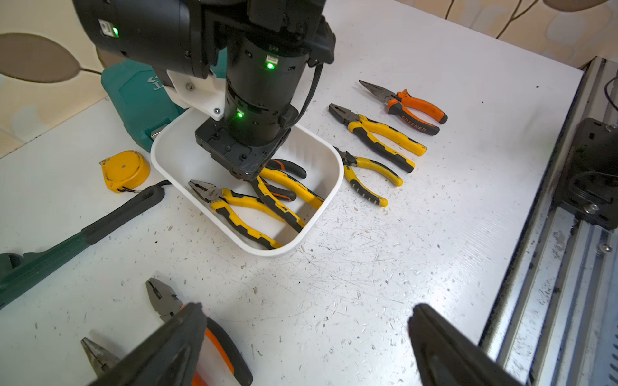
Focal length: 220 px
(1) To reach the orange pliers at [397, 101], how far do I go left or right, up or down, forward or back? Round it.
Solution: Travel 6 inches right, 2 inches up and 14 inches forward.
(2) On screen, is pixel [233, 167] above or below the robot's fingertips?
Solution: In the 2D image, pixel [233, 167] is above the robot's fingertips.
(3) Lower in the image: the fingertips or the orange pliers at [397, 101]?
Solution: The fingertips are lower in the image.
